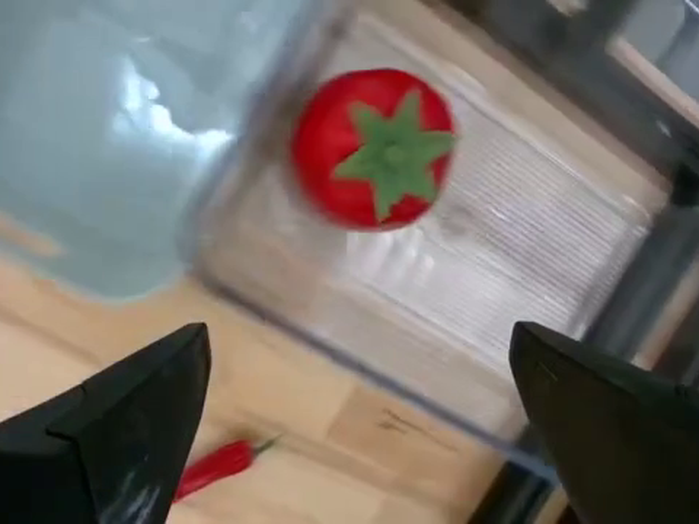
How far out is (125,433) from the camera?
0.067 m

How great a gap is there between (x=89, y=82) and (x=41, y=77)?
2.0cm

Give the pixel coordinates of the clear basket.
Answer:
(530, 277)

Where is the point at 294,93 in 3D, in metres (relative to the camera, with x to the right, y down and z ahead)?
(-0.027, -0.081, 0.227)

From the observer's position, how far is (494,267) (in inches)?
10.45

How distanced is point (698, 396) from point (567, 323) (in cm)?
22.1

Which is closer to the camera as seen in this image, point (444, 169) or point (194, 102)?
point (444, 169)

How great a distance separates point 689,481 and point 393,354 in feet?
0.640

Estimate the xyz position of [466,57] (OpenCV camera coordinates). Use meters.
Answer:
(0.059, -0.105, 0.246)

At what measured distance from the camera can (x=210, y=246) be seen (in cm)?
22.7

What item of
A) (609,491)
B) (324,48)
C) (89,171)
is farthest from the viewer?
(324,48)

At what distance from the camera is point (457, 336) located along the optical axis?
0.870 feet

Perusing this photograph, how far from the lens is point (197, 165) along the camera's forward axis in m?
0.218

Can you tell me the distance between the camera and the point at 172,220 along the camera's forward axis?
219 mm

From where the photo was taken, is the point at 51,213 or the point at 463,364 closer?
the point at 51,213

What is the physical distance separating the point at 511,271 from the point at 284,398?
5.59 inches

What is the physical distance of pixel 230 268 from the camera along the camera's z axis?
0.757ft

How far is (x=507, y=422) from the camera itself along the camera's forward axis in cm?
27.9

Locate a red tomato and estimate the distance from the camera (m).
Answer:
[372,149], 0.174 m
